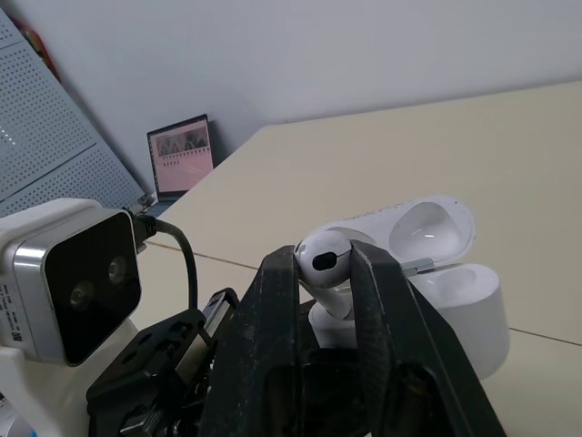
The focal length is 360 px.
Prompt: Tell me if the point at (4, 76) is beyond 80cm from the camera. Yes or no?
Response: yes

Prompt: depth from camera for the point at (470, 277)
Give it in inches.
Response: 3.8in

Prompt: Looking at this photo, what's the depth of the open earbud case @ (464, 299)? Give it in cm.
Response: 9.1cm

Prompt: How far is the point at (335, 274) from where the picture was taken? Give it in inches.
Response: 3.6in

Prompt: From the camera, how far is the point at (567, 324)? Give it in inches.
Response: 9.0in

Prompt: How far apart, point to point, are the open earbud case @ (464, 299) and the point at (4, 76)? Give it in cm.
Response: 132.9cm

